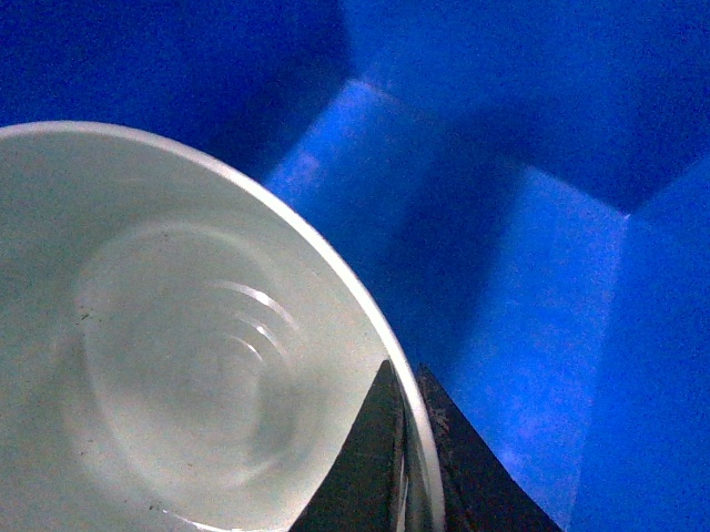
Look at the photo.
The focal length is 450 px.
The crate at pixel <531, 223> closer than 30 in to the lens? yep
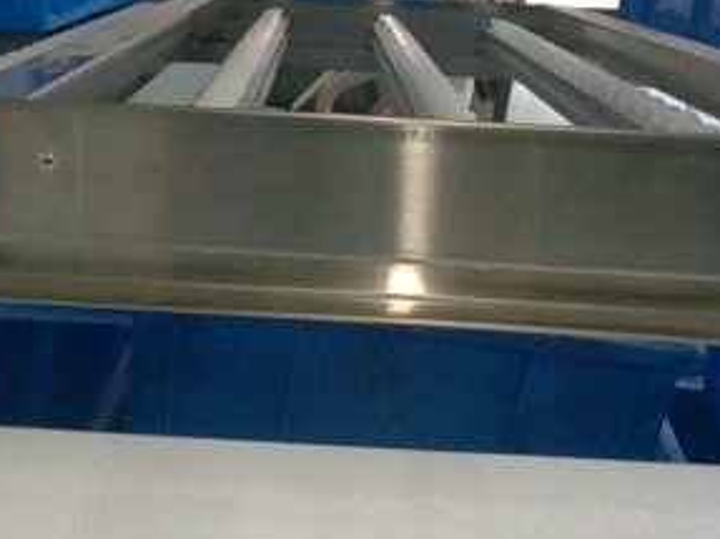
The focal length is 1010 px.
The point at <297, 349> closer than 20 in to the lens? nope
